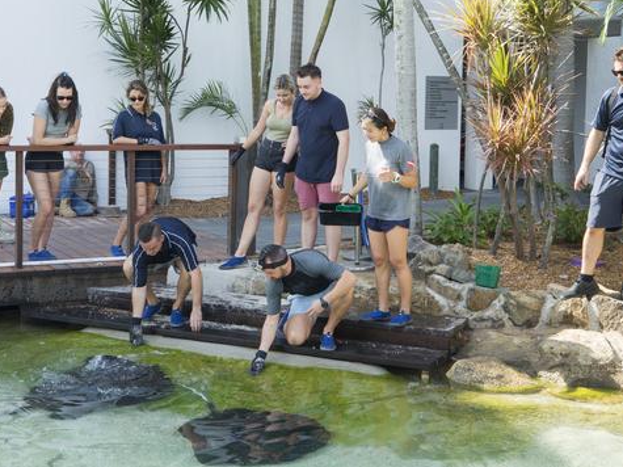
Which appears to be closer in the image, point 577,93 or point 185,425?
point 185,425

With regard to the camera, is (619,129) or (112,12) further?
(112,12)

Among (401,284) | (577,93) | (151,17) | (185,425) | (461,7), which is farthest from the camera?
(577,93)

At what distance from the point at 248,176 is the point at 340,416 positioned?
359 cm

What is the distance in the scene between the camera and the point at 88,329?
8.35 meters

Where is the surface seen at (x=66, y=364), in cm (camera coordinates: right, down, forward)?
(-172, 91, 747)

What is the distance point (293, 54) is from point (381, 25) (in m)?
2.00

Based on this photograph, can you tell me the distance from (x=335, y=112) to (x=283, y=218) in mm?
1133

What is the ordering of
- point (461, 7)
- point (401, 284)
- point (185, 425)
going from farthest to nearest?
point (461, 7) → point (401, 284) → point (185, 425)

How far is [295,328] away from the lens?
7.42m

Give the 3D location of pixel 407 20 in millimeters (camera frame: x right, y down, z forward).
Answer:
(820, -1825, 9062)

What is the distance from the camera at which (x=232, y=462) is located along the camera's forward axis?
562cm

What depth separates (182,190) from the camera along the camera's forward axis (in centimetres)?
1341

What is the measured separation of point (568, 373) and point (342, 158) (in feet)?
7.45

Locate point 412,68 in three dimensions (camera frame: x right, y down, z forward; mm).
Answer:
(866, -1412, 9077)

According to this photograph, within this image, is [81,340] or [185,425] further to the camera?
[81,340]

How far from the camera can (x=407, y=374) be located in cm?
719

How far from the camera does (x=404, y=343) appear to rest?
294 inches

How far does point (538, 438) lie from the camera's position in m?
5.95

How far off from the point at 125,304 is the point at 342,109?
95.1 inches

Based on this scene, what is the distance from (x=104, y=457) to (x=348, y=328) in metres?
2.43

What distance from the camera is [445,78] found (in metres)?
15.1

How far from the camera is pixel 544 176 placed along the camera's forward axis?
8617mm
